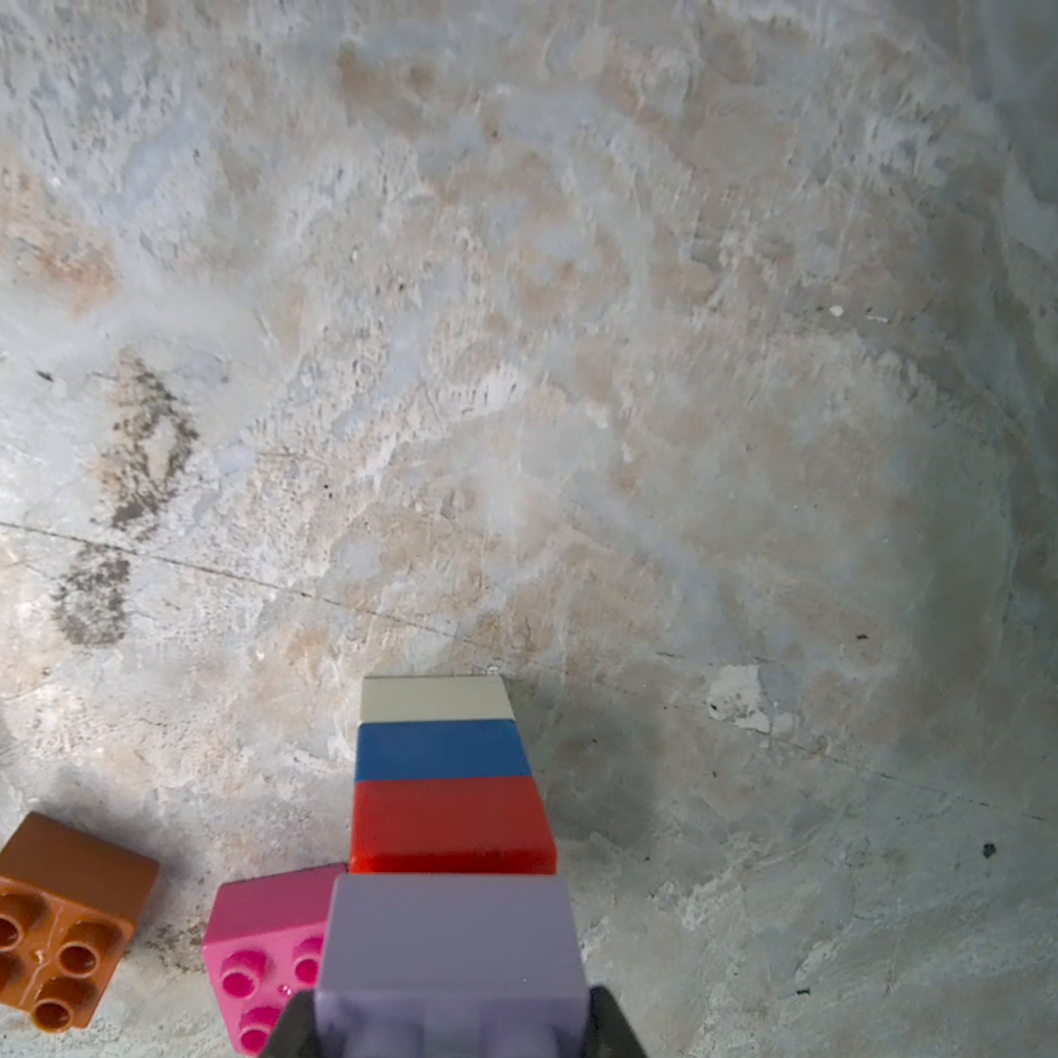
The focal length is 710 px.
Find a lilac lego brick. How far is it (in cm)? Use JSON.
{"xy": [451, 1000], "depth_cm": 8.0}
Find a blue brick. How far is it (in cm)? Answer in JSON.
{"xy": [401, 750], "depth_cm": 13.1}
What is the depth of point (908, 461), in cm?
14.9
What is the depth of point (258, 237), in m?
0.125
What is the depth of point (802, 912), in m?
0.189
